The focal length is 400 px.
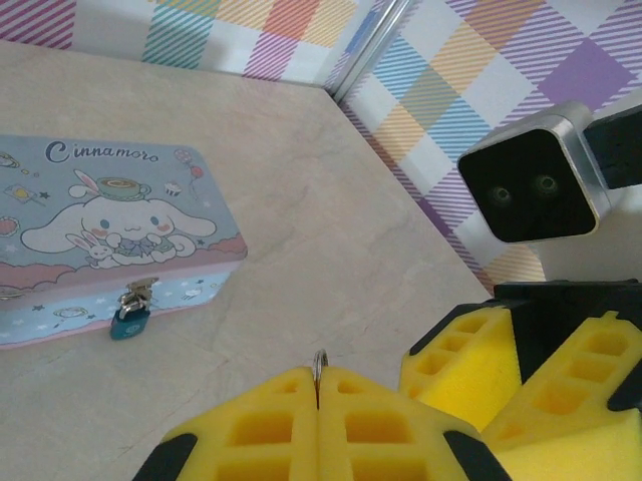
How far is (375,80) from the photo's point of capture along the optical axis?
0.816 meters

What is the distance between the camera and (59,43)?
18.40 inches

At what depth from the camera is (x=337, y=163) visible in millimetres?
653

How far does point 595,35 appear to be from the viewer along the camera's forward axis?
568mm

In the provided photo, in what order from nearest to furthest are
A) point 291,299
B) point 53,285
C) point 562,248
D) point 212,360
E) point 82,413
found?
point 562,248 < point 53,285 < point 82,413 < point 212,360 < point 291,299

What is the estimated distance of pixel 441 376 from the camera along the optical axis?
12.3cm

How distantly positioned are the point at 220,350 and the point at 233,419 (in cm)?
28.8

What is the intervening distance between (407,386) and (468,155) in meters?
0.089

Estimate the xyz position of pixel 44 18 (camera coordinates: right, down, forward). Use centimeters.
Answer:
(-30.5, -25.2, 43.9)

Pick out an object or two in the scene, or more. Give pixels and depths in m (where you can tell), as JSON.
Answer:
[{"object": "ring", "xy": [321, 362]}, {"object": "teal padlock", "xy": [130, 320], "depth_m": 0.288}, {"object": "Cinnamoroll tin", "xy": [100, 215], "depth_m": 0.272}]

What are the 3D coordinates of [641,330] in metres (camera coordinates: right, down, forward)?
(0.088, 0.024, 0.105)

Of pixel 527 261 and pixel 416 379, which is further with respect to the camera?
pixel 527 261

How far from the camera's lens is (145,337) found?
314mm

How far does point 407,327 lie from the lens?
493 millimetres

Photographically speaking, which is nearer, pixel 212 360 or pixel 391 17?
pixel 212 360

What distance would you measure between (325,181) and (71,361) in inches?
16.23

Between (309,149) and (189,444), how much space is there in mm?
601

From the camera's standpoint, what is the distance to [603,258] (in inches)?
5.82
